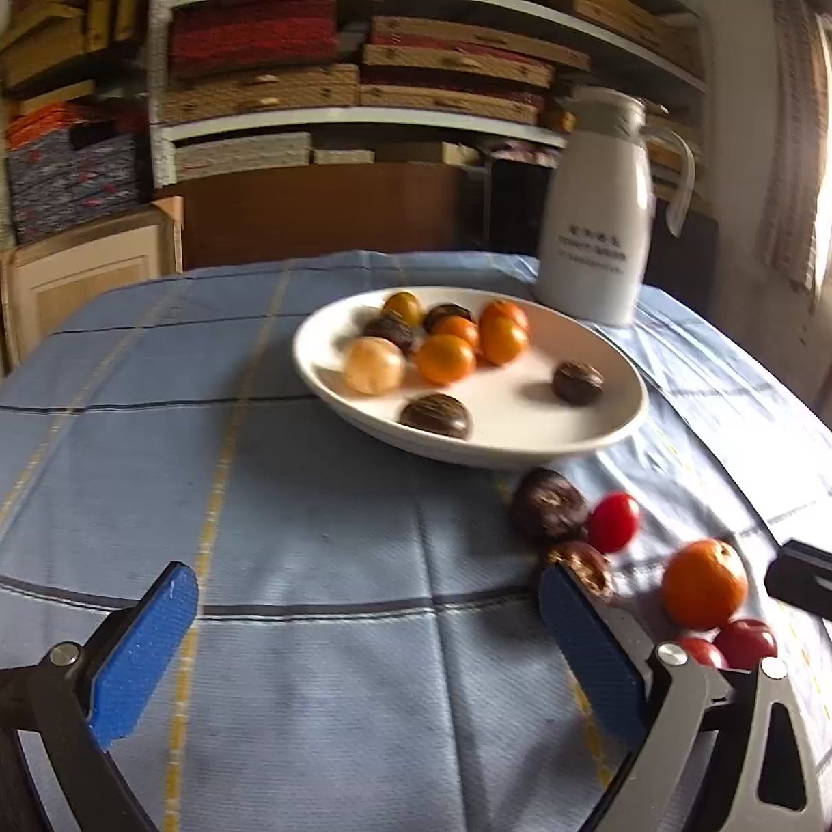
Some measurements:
Which is nearest the camera out of the larger orange mandarin at [705, 584] and the white oval plate at [519, 423]?
a) the white oval plate
b) the larger orange mandarin
b
checking depth order, the pale tan round fruit at [375, 365] or the red cherry tomato at [614, 519] nearer the camera?
a) the red cherry tomato
b) the pale tan round fruit
a
How wide is the pale tan round fruit at [375, 365], for grasping purposes?
a) 81 mm
b) 41 mm
b
What's the z-distance of the blue checked cloth at [386, 723] from the camera?
a) 131 mm
b) 62 mm
a
